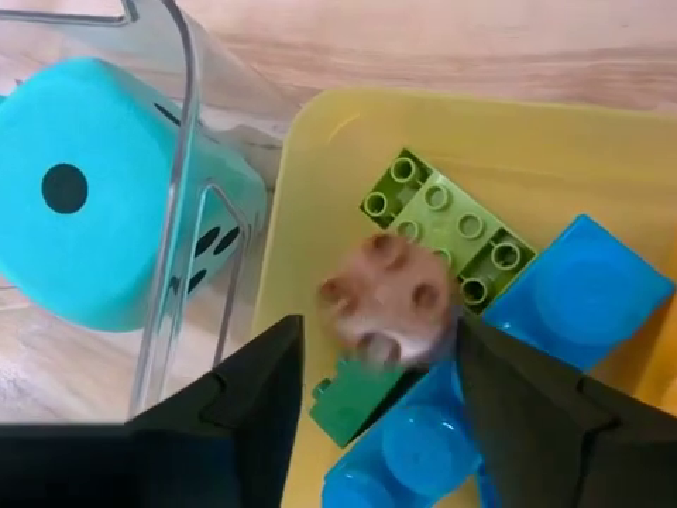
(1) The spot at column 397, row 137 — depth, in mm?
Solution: The depth is 166 millimeters.
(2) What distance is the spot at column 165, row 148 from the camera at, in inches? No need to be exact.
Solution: 6 inches.
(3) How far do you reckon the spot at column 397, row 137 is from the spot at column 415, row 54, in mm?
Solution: Roughly 52 millimeters.
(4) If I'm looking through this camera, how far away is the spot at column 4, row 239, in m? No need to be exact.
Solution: The camera is 0.16 meters from the spot at column 4, row 239.
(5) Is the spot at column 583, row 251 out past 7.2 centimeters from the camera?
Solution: Yep.
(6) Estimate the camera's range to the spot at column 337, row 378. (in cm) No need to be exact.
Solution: Close to 17 centimeters.
